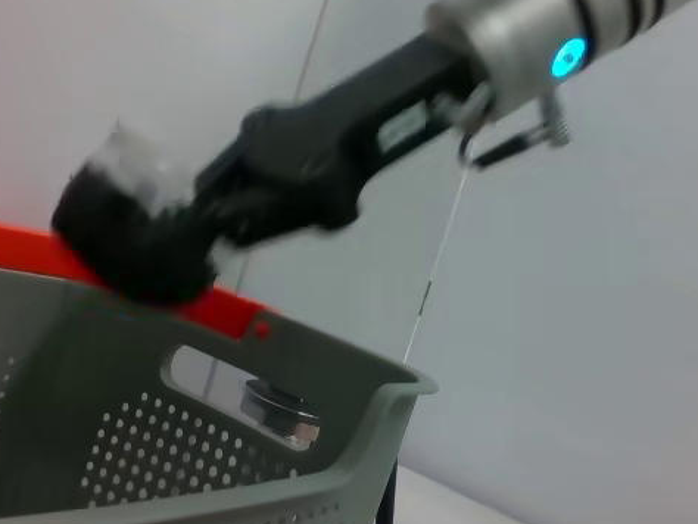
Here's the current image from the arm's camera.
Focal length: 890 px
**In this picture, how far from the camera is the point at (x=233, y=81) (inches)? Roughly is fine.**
About 25 in

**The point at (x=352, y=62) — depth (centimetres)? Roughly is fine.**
About 76 cm

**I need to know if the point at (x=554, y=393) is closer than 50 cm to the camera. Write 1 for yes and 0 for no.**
0

